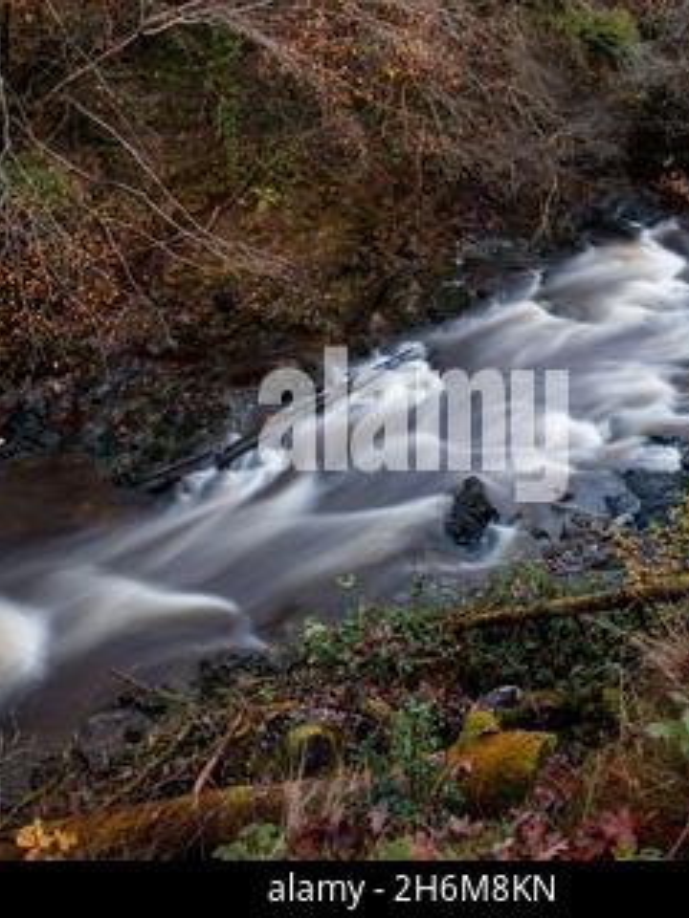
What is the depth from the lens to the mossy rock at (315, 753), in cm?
437.1
